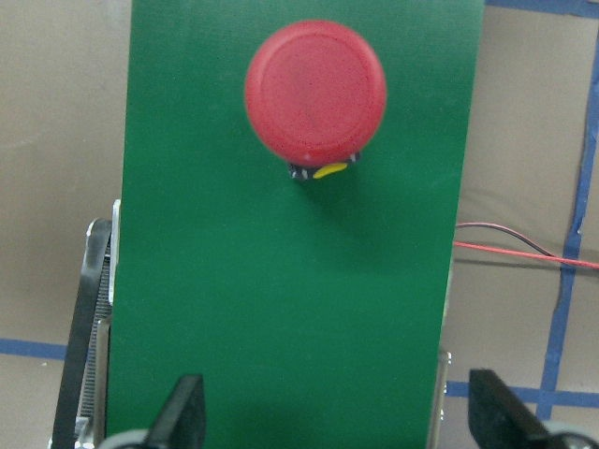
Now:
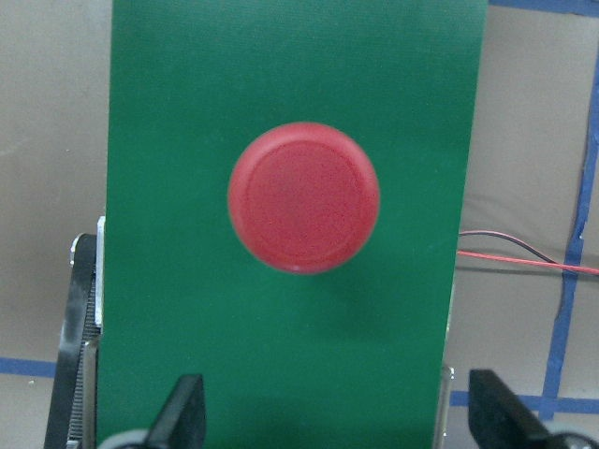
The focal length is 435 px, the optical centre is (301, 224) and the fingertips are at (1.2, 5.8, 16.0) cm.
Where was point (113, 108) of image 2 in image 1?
[130, 93]
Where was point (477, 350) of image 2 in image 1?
[476, 341]
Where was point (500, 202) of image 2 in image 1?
[498, 197]
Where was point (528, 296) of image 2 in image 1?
[526, 289]
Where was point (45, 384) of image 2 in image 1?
[57, 367]
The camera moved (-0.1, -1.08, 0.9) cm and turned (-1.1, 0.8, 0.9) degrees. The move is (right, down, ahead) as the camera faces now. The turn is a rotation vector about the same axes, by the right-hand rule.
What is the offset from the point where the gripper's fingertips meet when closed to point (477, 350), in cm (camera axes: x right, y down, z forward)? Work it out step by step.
In image 1: (476, 341)
Lens distortion: small
With the camera's turn undone = (476, 341) rotated by (1.1, -0.8, -0.9) degrees = (470, 329)
Parallax in y = 329 − 350 = -21 px
Pixels from centre = 329 − 224 = 105 px
Depth = (focal length × move down − pixels from centre × move ahead) / parallax = (435 × (-1.08) − 105 × 0.9) / (-21) = (-469.8 − 94.5) / (-21) = -564.3 / (-21) = 26.9 cm
Right of the camera = (x − centre x) × depth / focal length = (477 − 301) × 26.9 / 435 = 10.9 cm
Down from the camera = (y − centre y) × depth / focal length = (350 − 224) × 26.9 / 435 = 7.8 cm
From the fingertips = (right, down, depth) − fingertips = (10.9, 7.8, 26.9) − (1.2, 5.8, 16.0) = (9.7, 2.0, 10.9) cm
Would closing now pinch that exact spot? no
